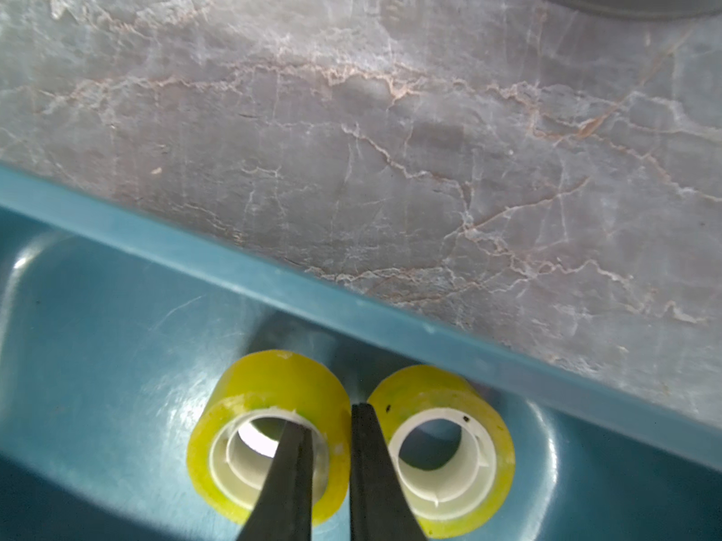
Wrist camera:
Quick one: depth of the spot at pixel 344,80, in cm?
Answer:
11 centimetres
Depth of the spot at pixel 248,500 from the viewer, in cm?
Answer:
9 centimetres
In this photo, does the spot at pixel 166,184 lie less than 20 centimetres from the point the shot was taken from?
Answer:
yes
